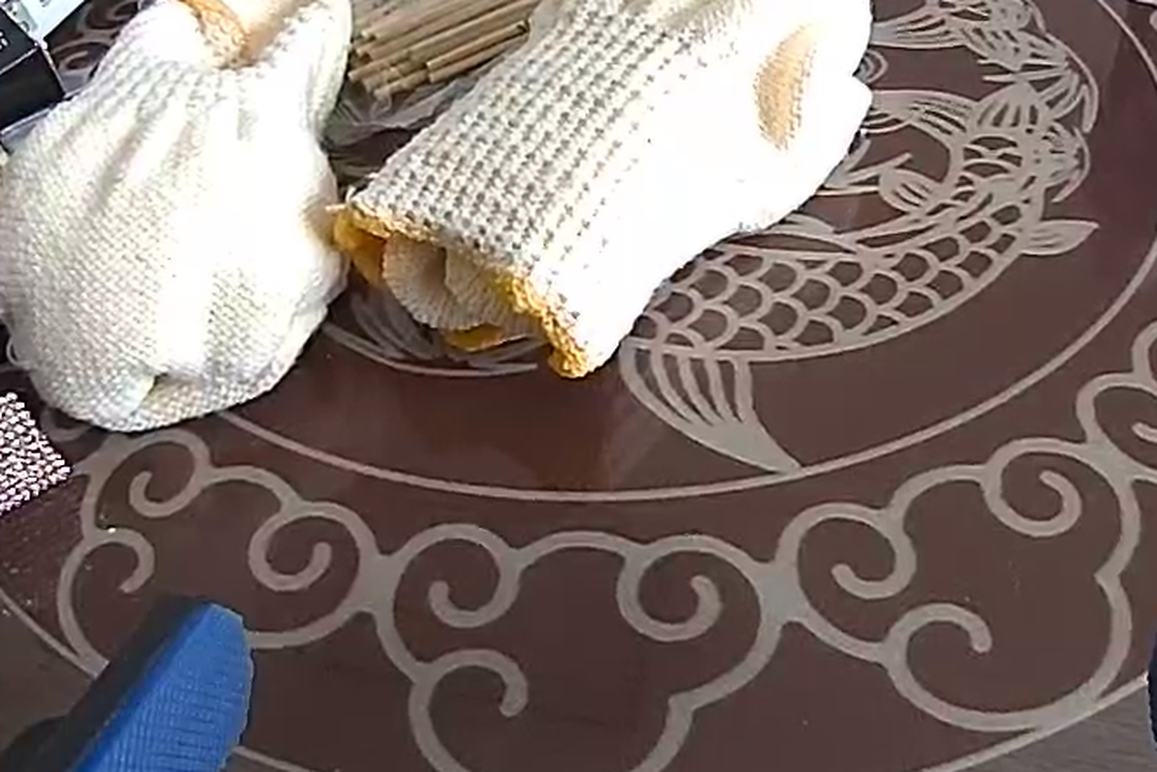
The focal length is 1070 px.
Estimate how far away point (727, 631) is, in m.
0.146
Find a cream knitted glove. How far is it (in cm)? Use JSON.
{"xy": [678, 94], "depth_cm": 17.4}
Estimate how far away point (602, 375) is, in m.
0.178
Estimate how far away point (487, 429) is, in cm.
17.1
